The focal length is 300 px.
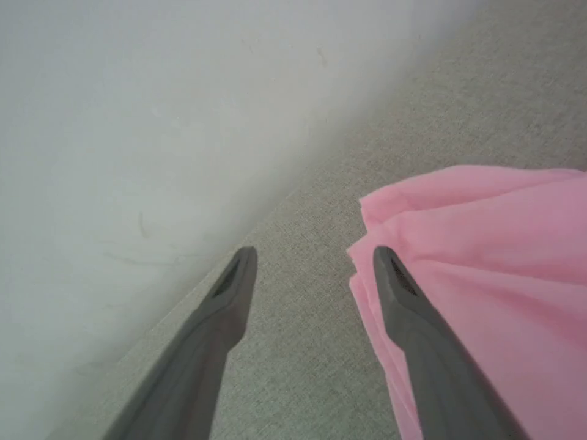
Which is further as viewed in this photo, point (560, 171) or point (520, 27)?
point (520, 27)

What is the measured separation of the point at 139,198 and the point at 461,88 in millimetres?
267

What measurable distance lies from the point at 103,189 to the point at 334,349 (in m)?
0.215

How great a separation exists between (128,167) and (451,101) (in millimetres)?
246

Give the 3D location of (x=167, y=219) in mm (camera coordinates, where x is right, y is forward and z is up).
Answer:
(-118, 295, 0)

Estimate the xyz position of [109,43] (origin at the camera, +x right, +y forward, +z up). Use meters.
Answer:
(-0.115, 0.192, 0.111)

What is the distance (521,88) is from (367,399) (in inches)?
7.79

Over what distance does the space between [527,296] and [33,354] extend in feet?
1.383

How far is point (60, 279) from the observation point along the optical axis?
0.280m

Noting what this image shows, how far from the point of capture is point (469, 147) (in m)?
0.166

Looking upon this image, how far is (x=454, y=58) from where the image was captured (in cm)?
20.8

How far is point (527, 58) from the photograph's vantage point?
0.172 metres

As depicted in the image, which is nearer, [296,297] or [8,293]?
[296,297]

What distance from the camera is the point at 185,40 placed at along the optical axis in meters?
0.210

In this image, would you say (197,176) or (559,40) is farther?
(197,176)

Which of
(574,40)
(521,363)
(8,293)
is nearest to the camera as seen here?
(521,363)

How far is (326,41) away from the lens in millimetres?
255

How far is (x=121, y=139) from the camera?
0.232m

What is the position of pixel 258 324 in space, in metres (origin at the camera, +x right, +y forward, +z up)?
(-0.021, 0.192, -0.066)

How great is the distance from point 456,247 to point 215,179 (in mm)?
220

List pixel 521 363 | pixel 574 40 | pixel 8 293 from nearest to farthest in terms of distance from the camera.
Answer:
1. pixel 521 363
2. pixel 574 40
3. pixel 8 293

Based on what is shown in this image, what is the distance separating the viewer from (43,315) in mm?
293

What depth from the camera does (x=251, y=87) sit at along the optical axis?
0.252m
